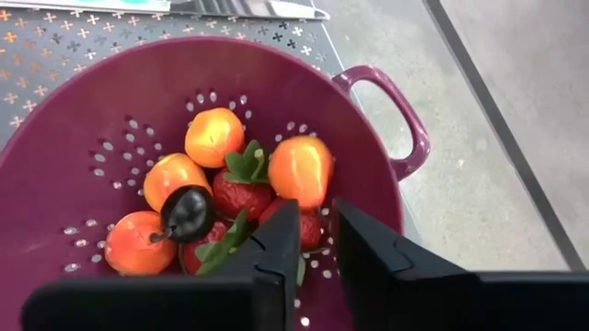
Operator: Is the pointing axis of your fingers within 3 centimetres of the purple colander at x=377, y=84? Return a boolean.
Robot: False
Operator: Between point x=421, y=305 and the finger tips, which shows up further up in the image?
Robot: The finger tips
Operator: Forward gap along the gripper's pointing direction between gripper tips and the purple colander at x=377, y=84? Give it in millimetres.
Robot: Roughly 38 millimetres
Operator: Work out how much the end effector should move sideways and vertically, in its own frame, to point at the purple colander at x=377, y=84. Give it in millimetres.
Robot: Right 27 millimetres, up 42 millimetres
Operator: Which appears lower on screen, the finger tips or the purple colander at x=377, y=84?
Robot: The finger tips
